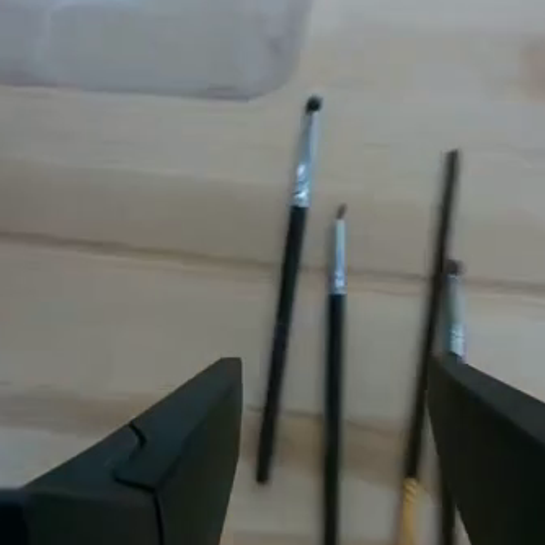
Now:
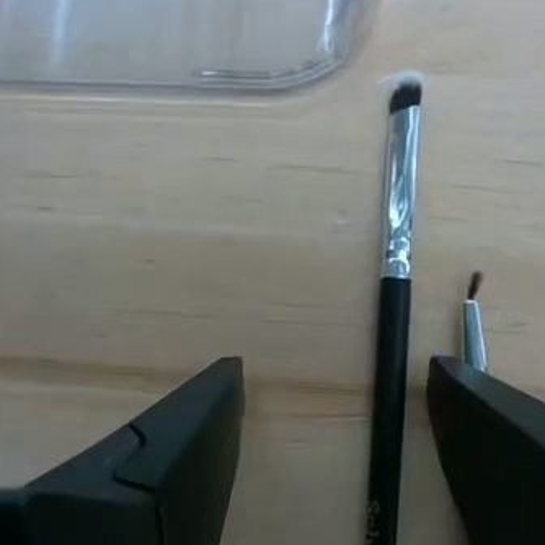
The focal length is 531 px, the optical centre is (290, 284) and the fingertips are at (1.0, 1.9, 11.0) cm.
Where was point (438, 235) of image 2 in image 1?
[324, 182]
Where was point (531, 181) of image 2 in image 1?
[380, 156]
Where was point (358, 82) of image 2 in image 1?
[287, 95]
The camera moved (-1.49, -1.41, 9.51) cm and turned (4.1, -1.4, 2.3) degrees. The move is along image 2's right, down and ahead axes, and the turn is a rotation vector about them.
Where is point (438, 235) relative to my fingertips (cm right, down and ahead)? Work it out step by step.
In image 1: (324, 182)
Lens distortion: small
Without the rotation = (324, 182) rotated by (-4.1, 1.4, -2.3) degrees = (333, 219)
Parallax in x = 333 - 438 = -105 px
Pixels from centre = 333 - 290 = 43 px
Depth = (focal length * move right - pixels from centre * move ahead) / parallax = (531 * (-1.49) - 43 * 9.51) / (-105) = (-791.19 - 408.93) / (-105) = -1200.12 / (-105) = 11.4 cm
Right of the camera = (x - centre x) * depth / focal length = (438 - 290) * 11.4 / 531 = 3.2 cm
Down from the camera = (y - centre y) * depth / focal length = (235 - 284) * 11.4 / 531 = -1.1 cm
Offset = (right, down, depth) - fingertips = (3.2, -1.1, 11.4) - (1.0, 1.9, 11.0) = (2.2, -3.0, 0.4) cm
Between the fingers? no
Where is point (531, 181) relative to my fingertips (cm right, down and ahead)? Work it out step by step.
In image 1: (380, 156)
Lens distortion: small
Without the rotation = (380, 156) rotated by (-4.1, 1.4, -2.3) degrees = (388, 191)
Parallax in x = 388 - 531 = -143 px
Pixels from centre = 388 - 290 = 98 px
Depth = (focal length * move right - pixels from centre * move ahead) / parallax = (531 * (-1.49) - 98 * 9.51) / (-143) = (-791.19 - 931.98) / (-143) = -1723.17 / (-143) = 12.1 cm
Right of the camera = (x - centre x) * depth / focal length = (531 - 290) * 12.1 / 531 = 5.5 cm
Down from the camera = (y - centre y) * depth / focal length = (181 - 284) * 12.1 / 531 = -2.3 cm
Offset = (right, down, depth) - fingertips = (5.5, -2.3, 12.1) - (1.0, 1.9, 11.0) = (4.5, -4.2, 1.1) cm
Between the fingers? no
